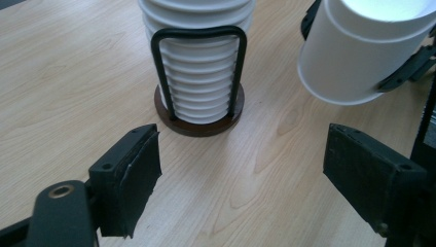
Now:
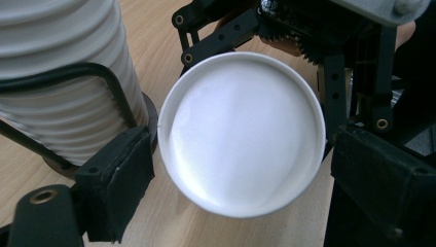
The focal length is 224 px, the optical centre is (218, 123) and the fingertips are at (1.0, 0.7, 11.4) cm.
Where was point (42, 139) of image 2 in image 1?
[173, 85]
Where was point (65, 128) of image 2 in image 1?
[193, 77]
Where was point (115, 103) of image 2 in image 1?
[234, 66]
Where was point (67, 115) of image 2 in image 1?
[202, 66]
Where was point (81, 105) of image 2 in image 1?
[213, 61]
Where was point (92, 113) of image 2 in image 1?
[215, 70]
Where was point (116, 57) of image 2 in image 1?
[247, 28]
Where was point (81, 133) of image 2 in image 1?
[201, 85]
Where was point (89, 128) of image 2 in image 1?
[208, 82]
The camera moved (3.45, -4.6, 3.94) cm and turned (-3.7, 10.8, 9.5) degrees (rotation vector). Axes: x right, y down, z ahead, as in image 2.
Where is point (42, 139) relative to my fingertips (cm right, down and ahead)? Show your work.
In image 1: (173, 85)
Lens distortion: small
Corrected for the turn = (173, 85) rotated by (3.7, -10.8, -9.5) degrees = (119, 79)
Shift in x = 119 − 42 = 77 px
Pixels from centre = 119 − 218 = -99 px
Depth = (focal length × move right − pixels from centre × move ahead) / shift = (224 × 3.45 − (-99) × 3.94) / 77 = (772.8 − (-390.06)) / 77 = 1162.86 / 77 = 15.1 cm
Right of the camera = (x − centre x) × depth / focal length = (42 − 218) × 15.1 / 224 = -11.9 cm
Down from the camera = (y − centre y) × depth / focal length = (139 − 123) × 15.1 / 224 = 1.1 cm
From the fingertips = (right, down, depth) − fingertips = (-11.9, 1.1, 15.1) − (1.0, 0.7, 11.4) = (-12.9, 0.4, 3.7) cm
Between the fingers? no
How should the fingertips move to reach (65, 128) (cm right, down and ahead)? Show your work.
In image 1: (193, 77)
Lens distortion: small
Corrected for the turn = (193, 77) rotated by (3.7, -10.8, -9.5) degrees = (139, 68)
Shift in x = 139 − 65 = 74 px
Pixels from centre = 139 − 218 = -79 px
Depth = (focal length × move right − pixels from centre × move ahead) / shift = (224 × 3.45 − (-79) × 3.94) / 74 = (772.8 − (-311.26)) / 74 = 1084.06 / 74 = 14.6 cm
Right of the camera = (x − centre x) × depth / focal length = (65 − 218) × 14.6 / 224 = -10.0 cm
Down from the camera = (y − centre y) × depth / focal length = (128 − 123) × 14.6 / 224 = 0.3 cm
From the fingertips = (right, down, depth) − fingertips = (-10.0, 0.3, 14.6) − (1.0, 0.7, 11.4) = (-11.0, -0.4, 3.2) cm
Between the fingers? no
